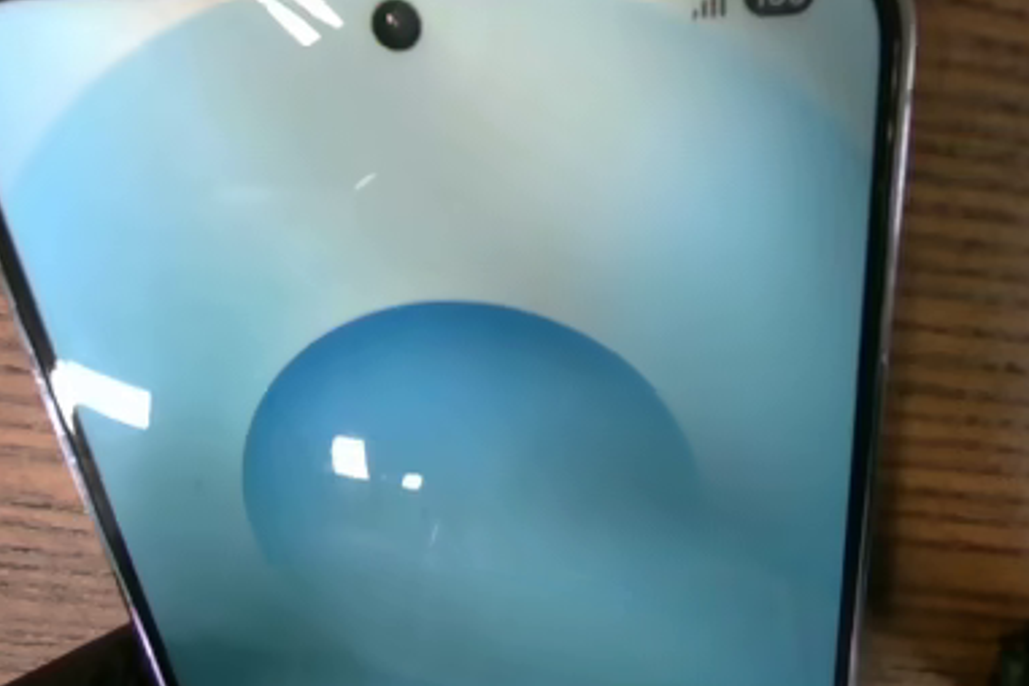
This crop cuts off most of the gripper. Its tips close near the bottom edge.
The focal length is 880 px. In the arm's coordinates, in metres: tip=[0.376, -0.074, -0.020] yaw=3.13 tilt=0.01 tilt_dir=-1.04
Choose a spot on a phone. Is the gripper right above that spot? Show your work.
Phone: at (479, 387)
Spot straight below the gripper: (606, 672)
Offset right in the picture ≈ -0.010 m
Offset up in the picture ≈ 0.039 m
Picture right, in the arm's axes = (cos(yaw), sin(yaw)) = (cos(3.13), sin(3.13)) = (-1.000, 0.012)
Picture up, in the arm's axes = (-sin(yaw), cos(yaw)) = (-0.012, -1.000)
Move = offset right × picture right + offset up × picture up = -0.010 × (-1.000, 0.012) + 0.039 × (-0.012, -1.000) = (0.010, -0.039) m
Goal = tip + move = (0.376, -0.074) + (0.010, -0.039) = (0.386, -0.113) m
Length of the move = √(0.010² + (-0.039)²) = 0.040 m
Lined up (within 0.02 m)? 0.040 ≥ 0.02, so no
